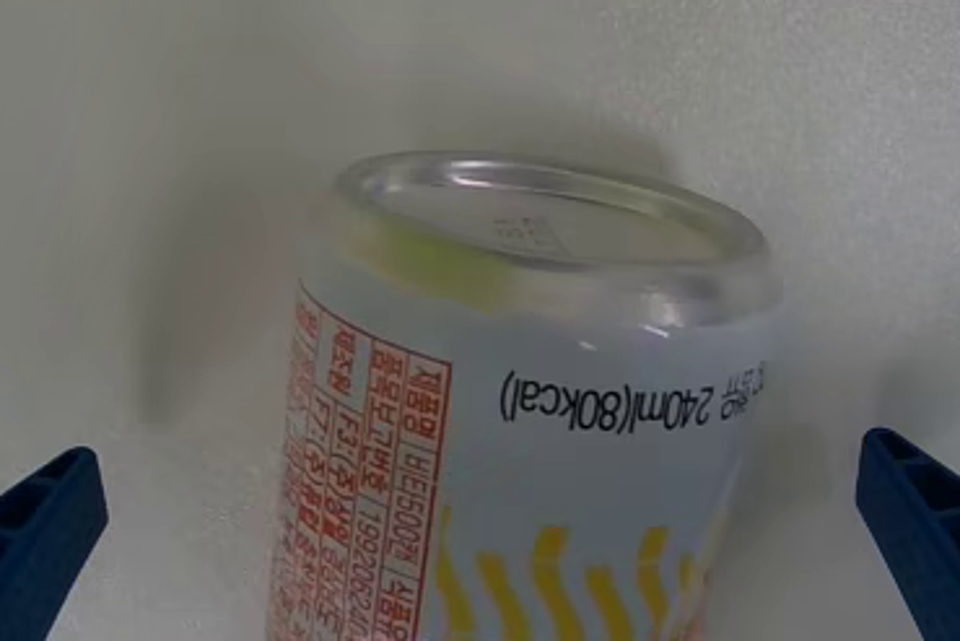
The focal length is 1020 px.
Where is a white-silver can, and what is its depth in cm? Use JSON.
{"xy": [520, 592], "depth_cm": 9.5}
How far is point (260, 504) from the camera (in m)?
0.148
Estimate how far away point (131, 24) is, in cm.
13.7
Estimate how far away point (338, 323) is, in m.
0.098
